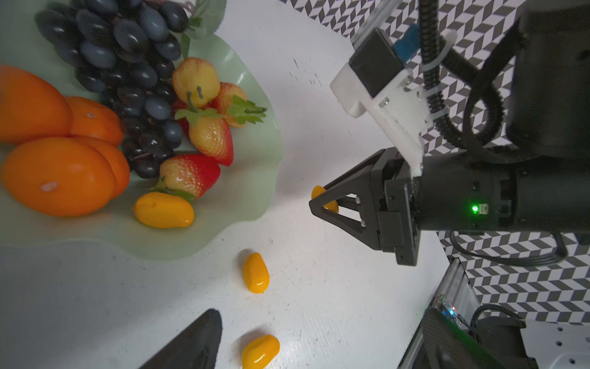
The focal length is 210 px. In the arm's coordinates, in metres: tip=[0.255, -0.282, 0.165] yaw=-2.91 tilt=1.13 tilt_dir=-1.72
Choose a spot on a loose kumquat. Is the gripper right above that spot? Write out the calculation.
Loose kumquat: pixel (260, 351)
Going straight down, the gripper lands at: (215, 318)
Gap right in the picture ≈ 0.043 m
Gap up in the picture ≈ -0.026 m
Picture right, in the arm's axes = (cos(yaw), sin(yaw)) = (cos(-2.91), sin(-2.91)) = (-0.973, -0.230)
Picture up, in the arm's axes = (-sin(yaw), cos(yaw)) = (0.230, -0.973)
Move = gap right × picture right + gap up × picture up = 0.043 × (-0.973, -0.230) + (-0.026) × (0.230, -0.973) = (-0.048, 0.015) m
New position = tip + move = (0.255, -0.282) + (-0.048, 0.015) = (0.207, -0.267) m
Distance to move = √((-0.048)² + 0.015²) = 0.050 m
Lined up (within 0.02 m)? 0.050 ≥ 0.02, so no
